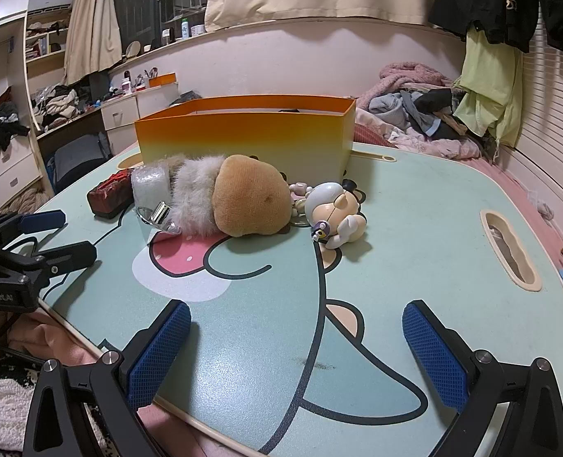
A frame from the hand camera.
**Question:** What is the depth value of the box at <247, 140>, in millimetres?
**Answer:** 223mm

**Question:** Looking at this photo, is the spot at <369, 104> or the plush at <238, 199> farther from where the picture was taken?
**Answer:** the spot at <369, 104>

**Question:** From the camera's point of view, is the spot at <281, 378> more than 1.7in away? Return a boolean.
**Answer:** true

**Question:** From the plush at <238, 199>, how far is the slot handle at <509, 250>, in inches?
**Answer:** 8.6in

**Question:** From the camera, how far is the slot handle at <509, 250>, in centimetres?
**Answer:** 14.7cm

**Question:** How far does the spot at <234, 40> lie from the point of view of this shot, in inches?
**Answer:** 44.0in

